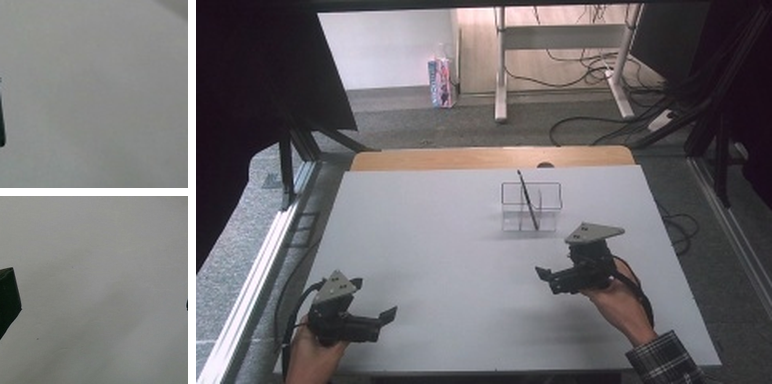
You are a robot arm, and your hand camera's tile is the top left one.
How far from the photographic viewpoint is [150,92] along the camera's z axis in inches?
7.99

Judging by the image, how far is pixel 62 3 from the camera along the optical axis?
0.802 feet

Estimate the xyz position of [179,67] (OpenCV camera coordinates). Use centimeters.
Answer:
(5.3, -1.7, 20.9)

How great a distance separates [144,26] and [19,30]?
85 mm

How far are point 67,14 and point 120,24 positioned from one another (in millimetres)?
39

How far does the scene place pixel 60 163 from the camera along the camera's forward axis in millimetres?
190

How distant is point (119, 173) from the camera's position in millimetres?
183

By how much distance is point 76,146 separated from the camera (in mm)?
193

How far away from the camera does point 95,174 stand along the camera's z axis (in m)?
0.184

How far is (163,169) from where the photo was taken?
0.181 meters

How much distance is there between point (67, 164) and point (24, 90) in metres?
0.055

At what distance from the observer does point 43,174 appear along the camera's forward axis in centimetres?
18.8

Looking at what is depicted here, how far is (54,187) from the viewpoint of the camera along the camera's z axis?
0.184m

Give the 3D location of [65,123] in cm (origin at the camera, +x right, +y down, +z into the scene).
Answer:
(-1.5, 1.7, 20.0)

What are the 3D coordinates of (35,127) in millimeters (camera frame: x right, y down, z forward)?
(-32, 18, 202)

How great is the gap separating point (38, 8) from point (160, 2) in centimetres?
8.6
